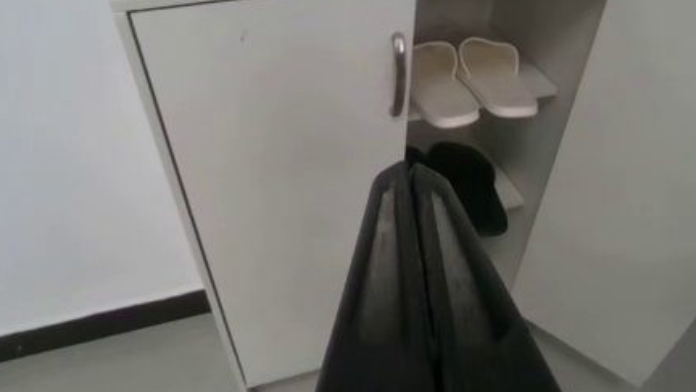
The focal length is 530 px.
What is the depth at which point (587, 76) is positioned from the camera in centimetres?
59.1

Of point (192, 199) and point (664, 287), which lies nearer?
point (192, 199)

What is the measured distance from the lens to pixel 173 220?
88.1 centimetres

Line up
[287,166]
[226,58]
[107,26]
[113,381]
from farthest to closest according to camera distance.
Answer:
[113,381], [107,26], [287,166], [226,58]

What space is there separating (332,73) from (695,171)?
0.411m

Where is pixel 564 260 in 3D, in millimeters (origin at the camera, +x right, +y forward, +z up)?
(316, 753, -94)

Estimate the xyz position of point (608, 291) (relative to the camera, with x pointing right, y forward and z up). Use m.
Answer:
(0.368, 0.728, -0.135)

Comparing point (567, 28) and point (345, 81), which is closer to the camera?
point (345, 81)

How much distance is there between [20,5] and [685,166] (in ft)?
2.541

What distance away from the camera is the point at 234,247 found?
0.579 m

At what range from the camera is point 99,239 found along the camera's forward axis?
87.0cm

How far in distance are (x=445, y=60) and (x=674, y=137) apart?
0.900 feet

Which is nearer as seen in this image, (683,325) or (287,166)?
(287,166)

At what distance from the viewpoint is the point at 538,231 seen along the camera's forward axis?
758 millimetres

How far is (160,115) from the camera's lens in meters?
0.447

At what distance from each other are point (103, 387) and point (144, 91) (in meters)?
0.722

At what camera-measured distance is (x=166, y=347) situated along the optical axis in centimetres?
99.5

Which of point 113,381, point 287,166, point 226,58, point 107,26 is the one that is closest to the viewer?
point 226,58

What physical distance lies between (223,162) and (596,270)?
20.94 inches

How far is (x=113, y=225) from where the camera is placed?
0.859 meters

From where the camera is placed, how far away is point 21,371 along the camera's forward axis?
0.965 m

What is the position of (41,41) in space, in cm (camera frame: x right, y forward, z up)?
(-36.9, 65.2, 18.6)

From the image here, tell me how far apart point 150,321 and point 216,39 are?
0.749 meters
